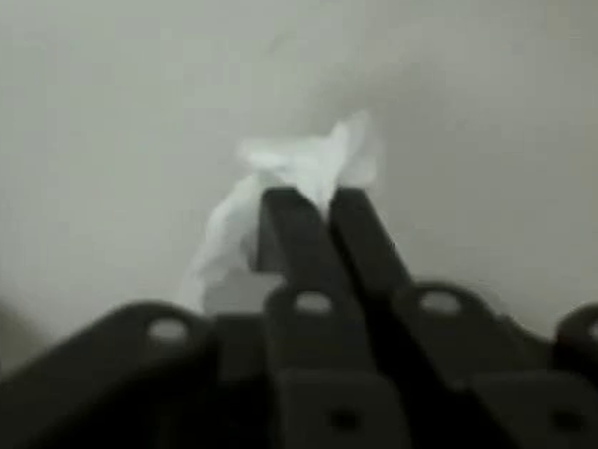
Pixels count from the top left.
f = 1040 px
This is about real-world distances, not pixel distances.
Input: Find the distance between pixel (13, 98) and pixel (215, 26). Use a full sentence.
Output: In the real scene, pixel (13, 98) and pixel (215, 26) are separated by 52mm, point to point.
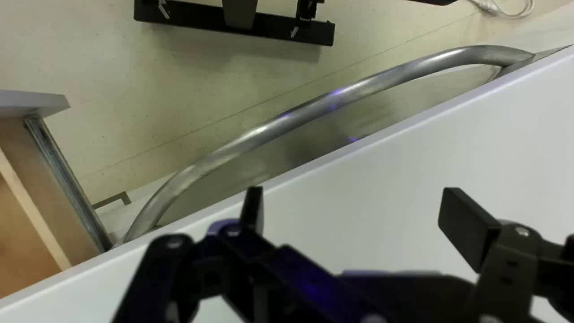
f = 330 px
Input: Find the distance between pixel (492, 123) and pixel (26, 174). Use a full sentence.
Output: In the real scene, pixel (492, 123) and pixel (26, 174) are separated by 523mm, point to point.
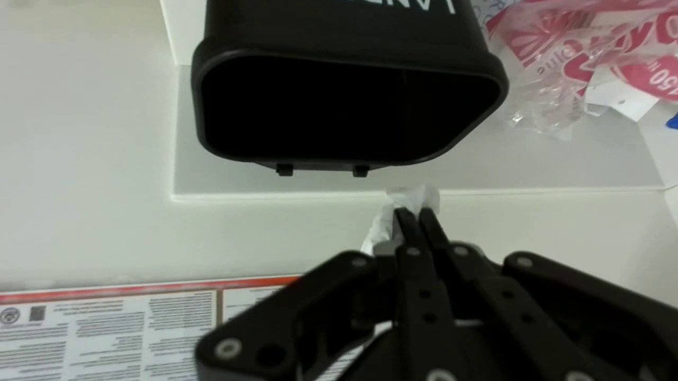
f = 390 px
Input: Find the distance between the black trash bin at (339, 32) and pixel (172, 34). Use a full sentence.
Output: In the real scene, the black trash bin at (339, 32) and pixel (172, 34) are separated by 227mm, point to point.
